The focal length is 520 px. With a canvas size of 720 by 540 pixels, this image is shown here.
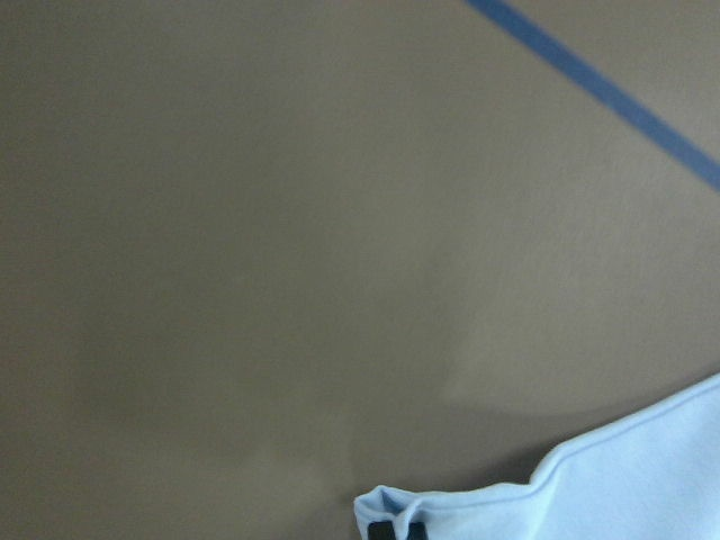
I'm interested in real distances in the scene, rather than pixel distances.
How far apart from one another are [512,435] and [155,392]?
131mm

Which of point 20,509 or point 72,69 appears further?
point 72,69

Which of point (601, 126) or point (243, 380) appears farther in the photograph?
point (601, 126)

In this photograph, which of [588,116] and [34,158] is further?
[588,116]

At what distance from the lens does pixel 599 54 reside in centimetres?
21.8

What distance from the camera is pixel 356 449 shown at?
188mm

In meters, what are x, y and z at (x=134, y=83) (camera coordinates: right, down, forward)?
(-0.084, -0.070, 0.193)

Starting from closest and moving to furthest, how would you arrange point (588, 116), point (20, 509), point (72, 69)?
point (20, 509), point (72, 69), point (588, 116)

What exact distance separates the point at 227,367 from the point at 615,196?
16.5cm

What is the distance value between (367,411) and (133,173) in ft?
0.396

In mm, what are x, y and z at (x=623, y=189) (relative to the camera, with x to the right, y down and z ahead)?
(106, -34, 211)

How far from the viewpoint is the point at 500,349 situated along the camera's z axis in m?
0.197

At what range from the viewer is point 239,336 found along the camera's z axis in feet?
0.615

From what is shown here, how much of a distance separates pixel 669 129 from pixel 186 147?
0.195m

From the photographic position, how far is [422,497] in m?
0.173

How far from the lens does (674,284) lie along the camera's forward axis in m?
0.211

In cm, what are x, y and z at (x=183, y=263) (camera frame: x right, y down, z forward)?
(-6.3, -0.3, 18.8)

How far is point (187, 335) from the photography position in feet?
0.607

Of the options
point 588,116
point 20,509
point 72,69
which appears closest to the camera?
point 20,509

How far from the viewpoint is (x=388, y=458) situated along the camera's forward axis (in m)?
0.190

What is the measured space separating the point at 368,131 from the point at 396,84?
0.023 m

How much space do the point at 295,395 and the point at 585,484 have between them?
116 millimetres

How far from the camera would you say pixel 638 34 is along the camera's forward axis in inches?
8.73
